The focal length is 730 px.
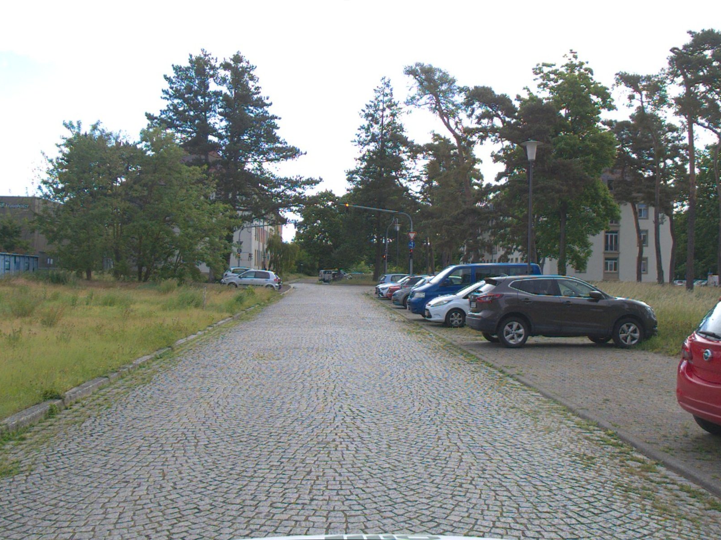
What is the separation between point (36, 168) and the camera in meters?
45.8

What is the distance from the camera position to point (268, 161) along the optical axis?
6903 centimetres

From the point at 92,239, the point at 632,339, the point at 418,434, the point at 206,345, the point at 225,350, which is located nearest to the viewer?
the point at 418,434

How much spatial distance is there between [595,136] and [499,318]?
47.7m

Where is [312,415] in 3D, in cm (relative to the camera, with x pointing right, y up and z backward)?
(-51, -146, -768)

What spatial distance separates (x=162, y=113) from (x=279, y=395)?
61315 mm

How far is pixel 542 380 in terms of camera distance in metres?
11.2

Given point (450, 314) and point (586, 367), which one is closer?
point (586, 367)

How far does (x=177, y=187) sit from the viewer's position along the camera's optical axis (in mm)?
44981

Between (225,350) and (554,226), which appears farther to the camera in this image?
(554,226)

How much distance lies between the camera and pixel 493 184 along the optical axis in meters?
51.5

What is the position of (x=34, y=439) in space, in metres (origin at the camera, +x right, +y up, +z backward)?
(-3.17, -1.57, -7.00)

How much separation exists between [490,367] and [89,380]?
6.81 m

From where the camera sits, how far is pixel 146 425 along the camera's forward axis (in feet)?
23.8

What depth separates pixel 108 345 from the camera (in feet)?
41.5

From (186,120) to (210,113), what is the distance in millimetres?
2935

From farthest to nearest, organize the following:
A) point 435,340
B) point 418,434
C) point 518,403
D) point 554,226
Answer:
point 554,226 → point 435,340 → point 518,403 → point 418,434

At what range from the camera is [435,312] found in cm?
2297

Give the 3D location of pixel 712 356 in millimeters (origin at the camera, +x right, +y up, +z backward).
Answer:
(3344, -788, -7006)

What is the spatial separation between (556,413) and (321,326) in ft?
40.3

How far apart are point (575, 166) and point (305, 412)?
178 ft

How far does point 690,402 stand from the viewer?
7.29 m

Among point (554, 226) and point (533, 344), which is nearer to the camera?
point (533, 344)
